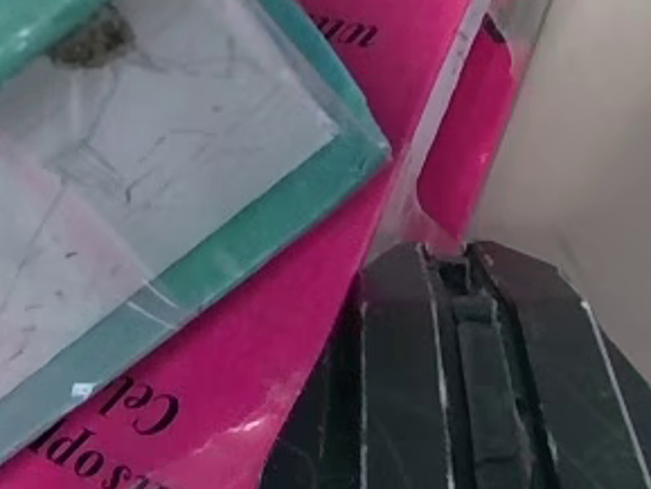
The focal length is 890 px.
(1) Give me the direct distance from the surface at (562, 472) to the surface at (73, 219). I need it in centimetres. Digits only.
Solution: 5.0
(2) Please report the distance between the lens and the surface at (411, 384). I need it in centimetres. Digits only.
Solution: 6.7
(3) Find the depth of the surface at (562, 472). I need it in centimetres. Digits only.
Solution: 6.1
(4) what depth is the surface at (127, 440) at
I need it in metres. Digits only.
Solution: 0.097
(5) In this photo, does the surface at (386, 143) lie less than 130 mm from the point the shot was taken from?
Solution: Yes.
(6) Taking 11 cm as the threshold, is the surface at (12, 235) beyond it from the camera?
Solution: No.
